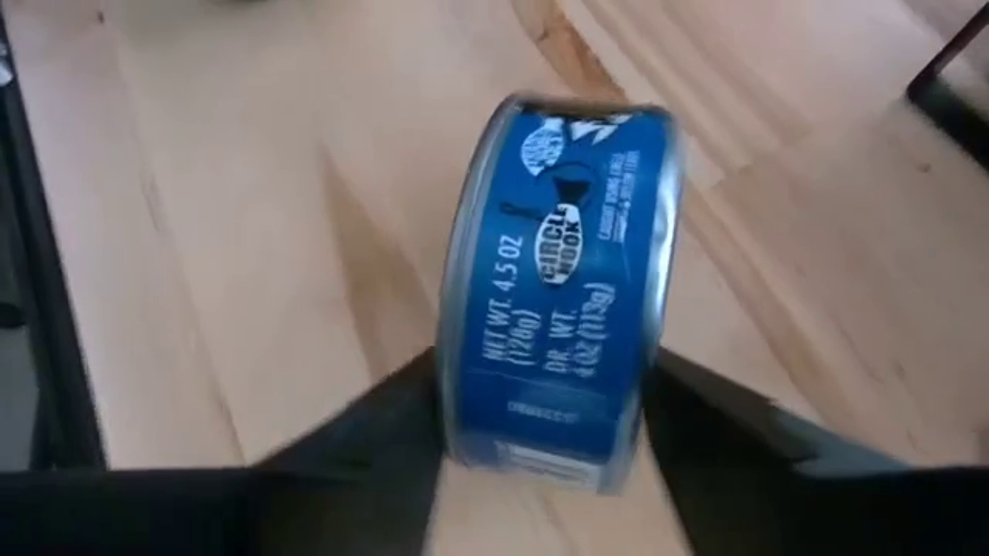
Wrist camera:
> distance camera the blue-walled tin
Give it in cm. Leave out the unit.
8.1
> Please, the length of the blue-walled tin? Give it in cm. Leave out the unit.
6.8
> Width of the blue-walled tin please. Give it in cm. Leave out the unit.
3.7
